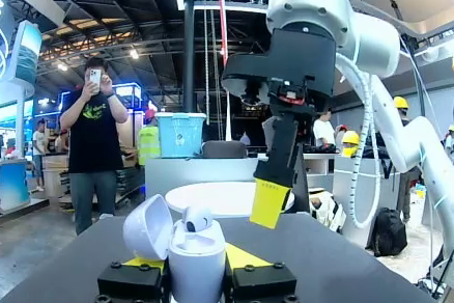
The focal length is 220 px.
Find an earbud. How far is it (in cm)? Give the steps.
Location: (197, 217)
Opposite edges: (182, 219), (213, 219)
Apparent size = 213 - 182 = 31 px
True size ≈ 1.4 cm
Depth = focal length × true size / apparent size = 220 × 1.4 / 31 = 9.9 cm
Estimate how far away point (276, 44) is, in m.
0.173
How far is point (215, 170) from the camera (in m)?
1.387
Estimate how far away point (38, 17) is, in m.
2.265
